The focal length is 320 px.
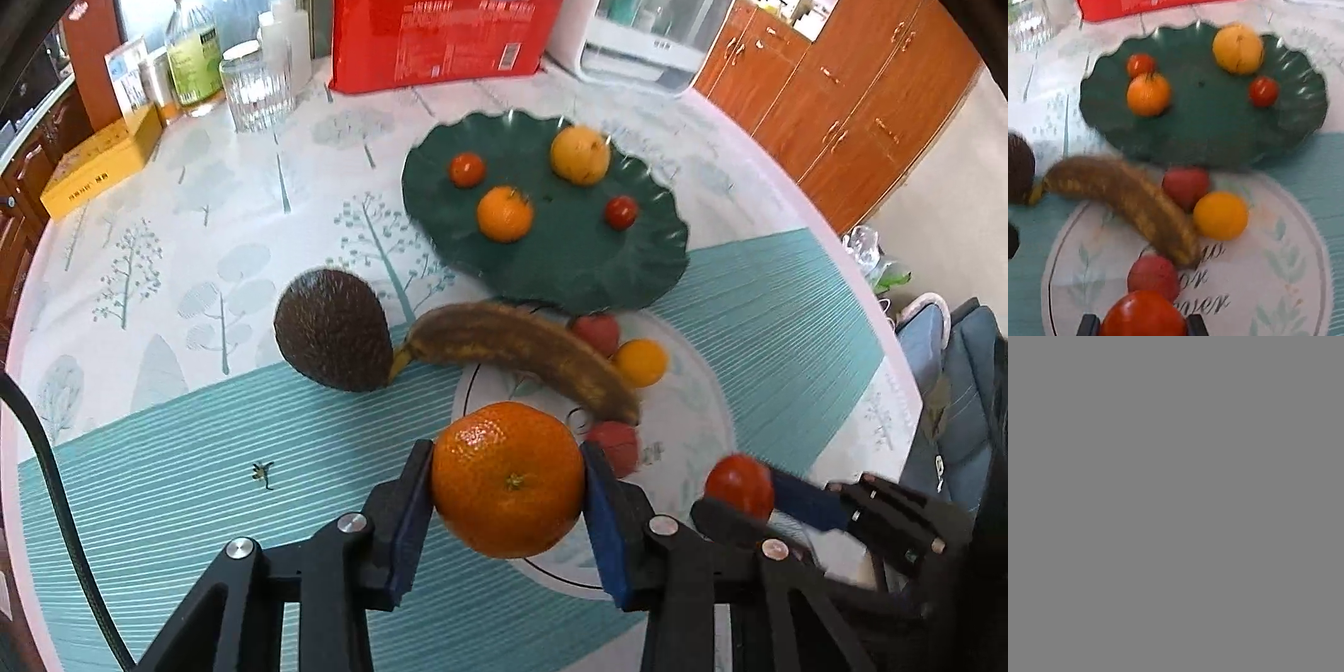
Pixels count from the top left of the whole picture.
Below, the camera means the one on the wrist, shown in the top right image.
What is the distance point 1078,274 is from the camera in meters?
0.208

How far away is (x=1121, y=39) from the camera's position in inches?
16.93

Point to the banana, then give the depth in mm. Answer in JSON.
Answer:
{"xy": [1130, 203], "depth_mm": 207}

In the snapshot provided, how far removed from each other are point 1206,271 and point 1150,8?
17.38 inches

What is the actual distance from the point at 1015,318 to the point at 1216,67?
12.29 inches

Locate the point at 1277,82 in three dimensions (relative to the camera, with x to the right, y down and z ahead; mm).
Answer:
(106, -93, 314)

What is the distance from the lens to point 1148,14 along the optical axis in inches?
19.02

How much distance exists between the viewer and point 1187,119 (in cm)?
29.0

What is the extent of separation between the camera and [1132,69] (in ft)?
1.083

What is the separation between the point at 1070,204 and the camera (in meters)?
0.249

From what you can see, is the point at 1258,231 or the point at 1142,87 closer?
the point at 1258,231

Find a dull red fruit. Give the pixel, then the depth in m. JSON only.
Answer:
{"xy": [1153, 275], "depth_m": 0.172}

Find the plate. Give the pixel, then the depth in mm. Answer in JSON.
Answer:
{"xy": [1203, 133], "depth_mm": 277}

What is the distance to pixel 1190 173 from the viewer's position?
0.725 ft

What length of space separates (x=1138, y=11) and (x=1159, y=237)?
1.388ft

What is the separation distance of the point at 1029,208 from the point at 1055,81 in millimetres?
197

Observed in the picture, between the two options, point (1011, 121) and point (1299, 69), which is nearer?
point (1299, 69)

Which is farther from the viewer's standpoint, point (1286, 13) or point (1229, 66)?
point (1286, 13)

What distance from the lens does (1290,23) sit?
43.0 cm

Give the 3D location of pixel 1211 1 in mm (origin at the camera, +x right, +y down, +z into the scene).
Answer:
(67, -292, 493)
